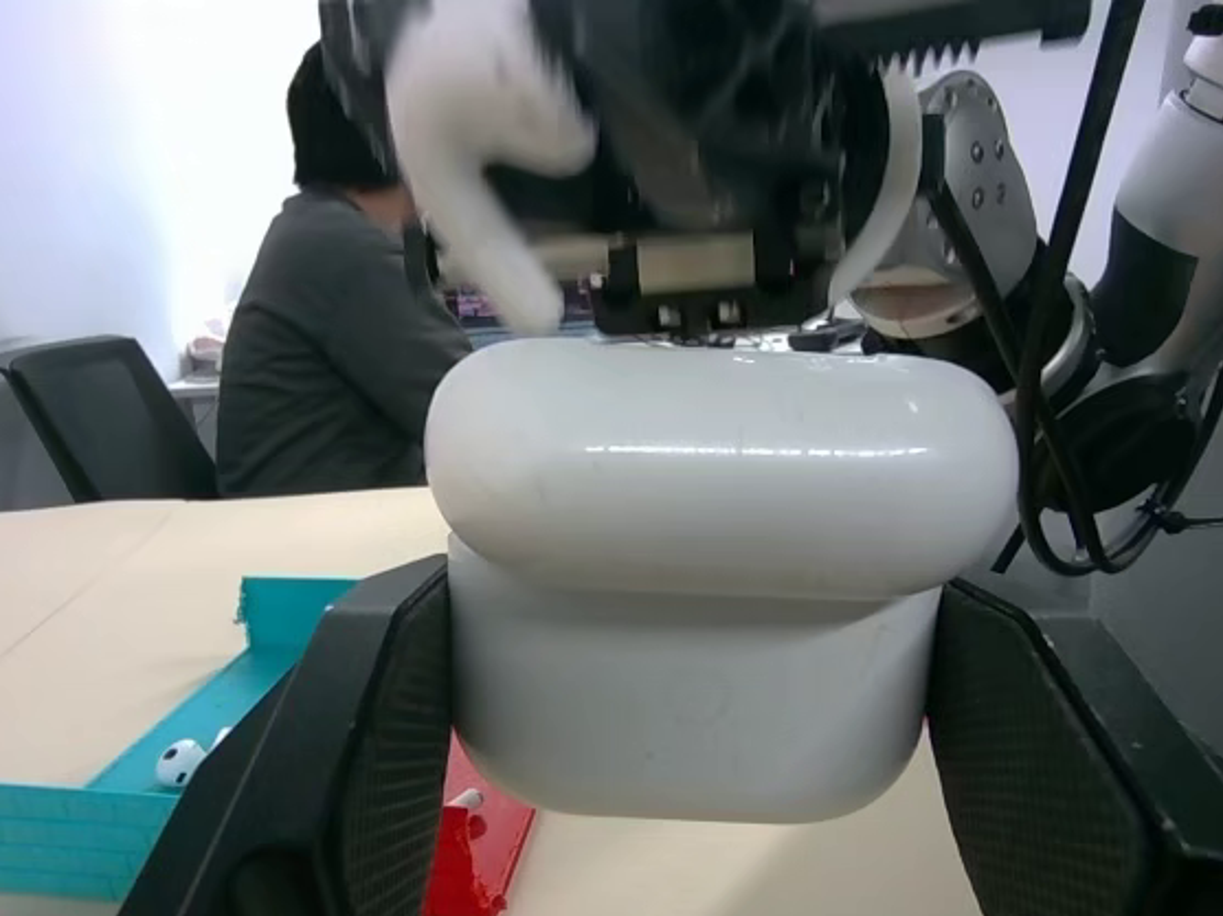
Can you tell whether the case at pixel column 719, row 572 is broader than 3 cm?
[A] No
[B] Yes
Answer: B
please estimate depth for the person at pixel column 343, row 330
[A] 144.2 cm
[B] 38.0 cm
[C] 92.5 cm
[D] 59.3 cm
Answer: C
